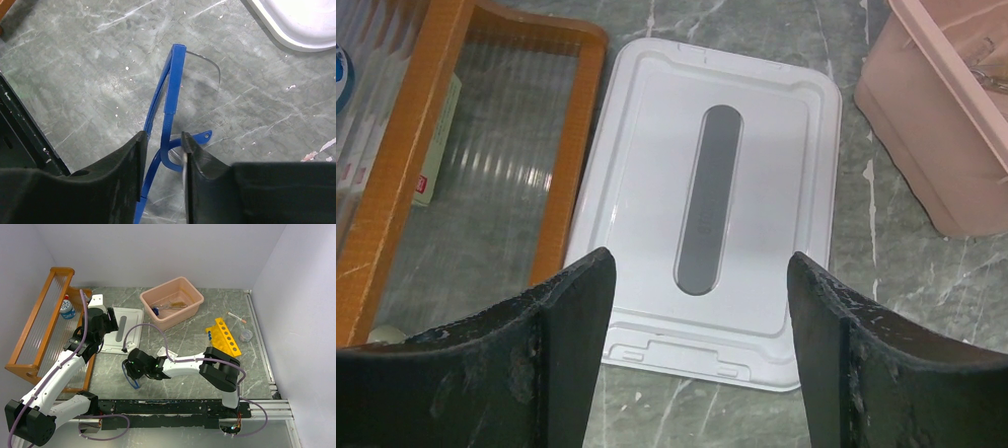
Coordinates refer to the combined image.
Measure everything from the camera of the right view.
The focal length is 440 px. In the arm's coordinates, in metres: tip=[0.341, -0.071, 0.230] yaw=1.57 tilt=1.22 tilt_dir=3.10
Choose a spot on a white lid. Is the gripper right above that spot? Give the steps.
White lid: pixel (633, 185)
Going straight down, the gripper lands at: (679, 314)
Gap right in the picture ≈ -0.043 m
Gap up in the picture ≈ 0.105 m
Picture right, in the arm's axes = (cos(yaw), sin(yaw)) = (cos(1.57), sin(1.57)) = (0.001, 1.000)
Picture up, in the arm's axes = (-sin(yaw), cos(yaw)) = (-1.000, 0.001)
Move = gap right · picture right + gap up · picture up = -0.043 · (0.001, 1.000) + 0.105 · (-1.000, 0.001) = (-0.105, -0.043) m
Goal = tip + move = (0.341, -0.071) + (-0.105, -0.043) = (0.236, -0.114) m
Length of the move = √((-0.105)² + (-0.043)²) = 0.113 m
Lined up (within 0.02 m)? 0.113 ≥ 0.02, so no
